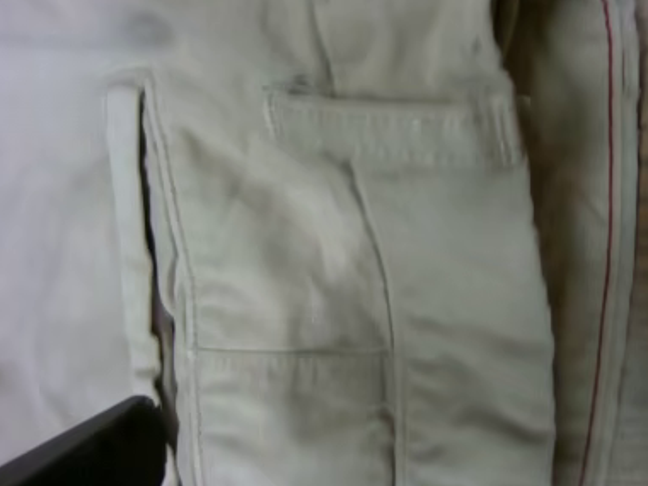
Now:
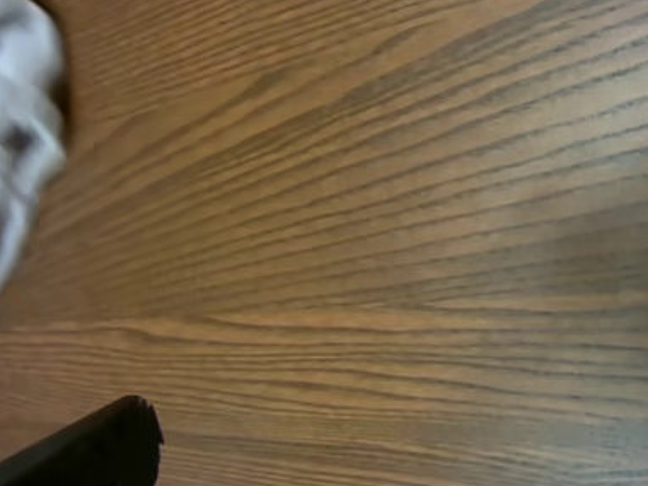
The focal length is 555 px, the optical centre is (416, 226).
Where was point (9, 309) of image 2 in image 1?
out of view
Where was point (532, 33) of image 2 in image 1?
out of view
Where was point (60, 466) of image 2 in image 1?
on the gripper
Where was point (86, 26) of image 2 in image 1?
out of view
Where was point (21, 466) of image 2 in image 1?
on the gripper
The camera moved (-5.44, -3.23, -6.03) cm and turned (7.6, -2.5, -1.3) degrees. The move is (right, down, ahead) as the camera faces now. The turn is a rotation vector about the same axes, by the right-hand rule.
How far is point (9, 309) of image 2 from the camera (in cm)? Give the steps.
Same point in image 1: out of view, so can't triangulate
Estimated depth: about 40.3 cm
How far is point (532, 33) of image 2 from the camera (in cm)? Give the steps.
Same point in image 1: out of view, so can't triangulate
Estimated depth: about 21.6 cm
